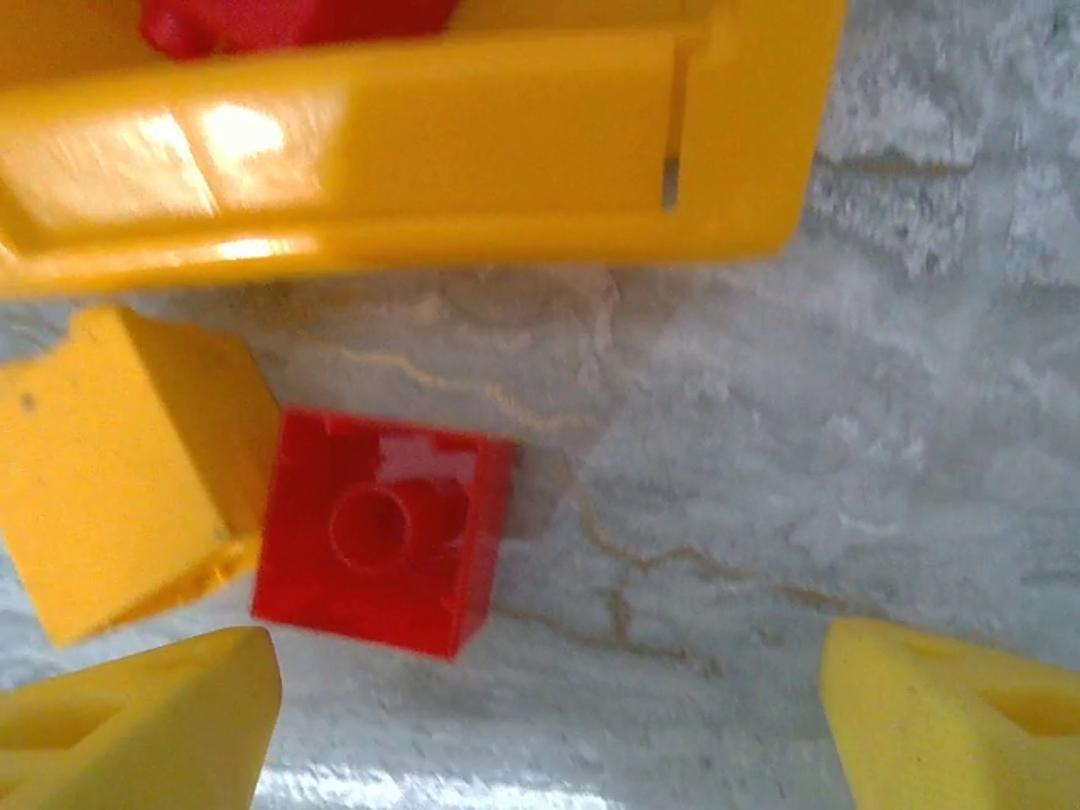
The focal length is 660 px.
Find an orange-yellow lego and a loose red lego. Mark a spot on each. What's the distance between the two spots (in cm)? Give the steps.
Orange-yellow lego: pixel (127, 464), depth ≈ 9.2 cm
Loose red lego: pixel (383, 529), depth ≈ 10.1 cm
Difference across the image ≈ 3.6 cm
Depth difference = 10.1 − 9.2 = 0.9 cm
Straight-line distance = √(difference across the image² + depth difference²) = √(3.6² + 0.9²) = 3.7 cm
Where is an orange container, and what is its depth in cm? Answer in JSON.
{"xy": [422, 135], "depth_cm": 7.7}
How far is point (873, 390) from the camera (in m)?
0.107
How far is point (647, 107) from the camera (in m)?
0.073
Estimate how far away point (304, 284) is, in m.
0.123
